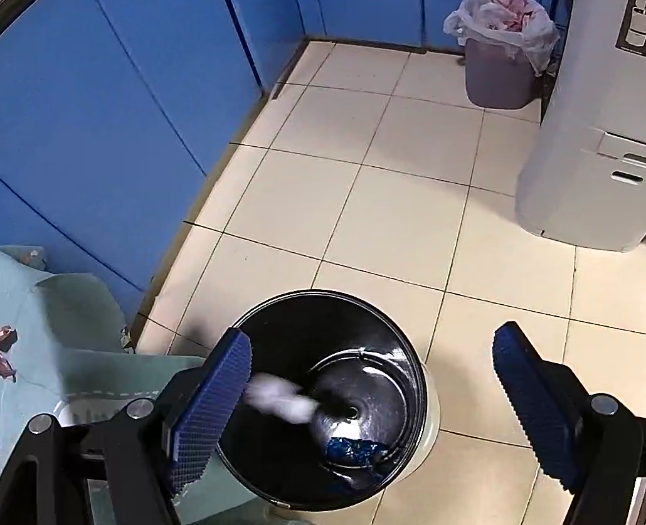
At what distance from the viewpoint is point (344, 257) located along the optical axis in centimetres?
92.6

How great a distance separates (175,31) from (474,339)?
0.996 meters

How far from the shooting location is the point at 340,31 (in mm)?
1248

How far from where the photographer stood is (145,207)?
88.2 cm

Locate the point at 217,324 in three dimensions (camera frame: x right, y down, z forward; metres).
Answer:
(-0.261, 0.154, 0.919)

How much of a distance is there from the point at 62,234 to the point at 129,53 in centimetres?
40.5

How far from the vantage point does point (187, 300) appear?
96.5cm

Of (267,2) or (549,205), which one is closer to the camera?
(549,205)

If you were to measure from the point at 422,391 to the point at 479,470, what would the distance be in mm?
507

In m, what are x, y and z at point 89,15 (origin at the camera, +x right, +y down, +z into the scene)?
(-0.479, -0.456, 0.536)

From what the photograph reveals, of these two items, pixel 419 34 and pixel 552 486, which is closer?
pixel 552 486

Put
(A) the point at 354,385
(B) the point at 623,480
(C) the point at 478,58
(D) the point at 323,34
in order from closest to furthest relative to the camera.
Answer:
1. (B) the point at 623,480
2. (A) the point at 354,385
3. (C) the point at 478,58
4. (D) the point at 323,34

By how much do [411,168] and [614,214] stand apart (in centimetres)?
54.4

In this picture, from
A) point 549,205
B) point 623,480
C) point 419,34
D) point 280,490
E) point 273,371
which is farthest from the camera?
point 419,34

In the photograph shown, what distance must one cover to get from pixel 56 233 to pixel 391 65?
45.11 inches

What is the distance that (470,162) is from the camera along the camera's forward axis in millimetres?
969

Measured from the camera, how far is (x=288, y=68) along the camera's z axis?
127.1cm

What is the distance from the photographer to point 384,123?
3.570 ft

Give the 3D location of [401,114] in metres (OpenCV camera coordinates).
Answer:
(0.233, -0.448, 1.091)

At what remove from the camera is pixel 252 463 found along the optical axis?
37.7cm

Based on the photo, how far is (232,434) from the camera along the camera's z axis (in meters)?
0.390

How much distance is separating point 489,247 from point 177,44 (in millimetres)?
910

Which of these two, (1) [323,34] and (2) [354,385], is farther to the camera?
(1) [323,34]
